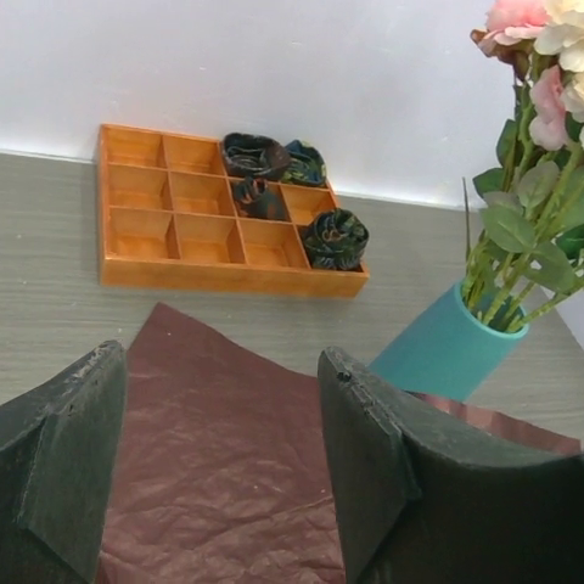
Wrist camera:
What is the remaining forward travel for the fingers to reach the vase at pixel column 449, row 349, in millimeters?
Answer: 177 mm
What's the lateral misalignment of the vase at pixel column 449, row 349 relative to the jaws, in millimeters?
Answer: 197 mm right
